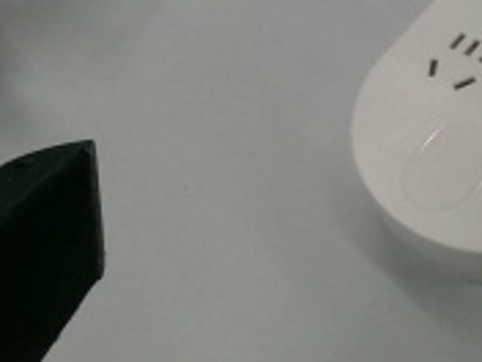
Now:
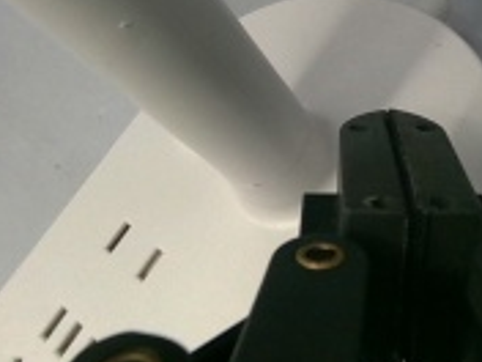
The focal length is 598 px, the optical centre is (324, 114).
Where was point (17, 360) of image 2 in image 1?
[434, 60]
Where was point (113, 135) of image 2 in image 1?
out of view
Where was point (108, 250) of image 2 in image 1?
out of view
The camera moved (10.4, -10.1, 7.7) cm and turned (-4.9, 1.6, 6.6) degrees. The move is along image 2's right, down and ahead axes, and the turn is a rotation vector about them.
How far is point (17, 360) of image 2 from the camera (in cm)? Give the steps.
In image 1: (434, 60)
Lens distortion: small
Without the rotation = (434, 60) rotated by (4.9, -1.6, -6.6) degrees = (408, -3)
Parallax in x = 408 - 17 = 391 px
Pixels from centre = 408 - 324 = 84 px
Depth = (focal length × move right - pixels from centre × move ahead) / parallax = (598 × 10.4 - 84 × 7.7) / 391 = (6219.2 - 646.8) / 391 = 5572.4 / 391 = 14.3 cm
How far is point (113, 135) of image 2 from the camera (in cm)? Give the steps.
In image 1: out of view, so can't triangulate
Estimated depth ≈ 20.3 cm
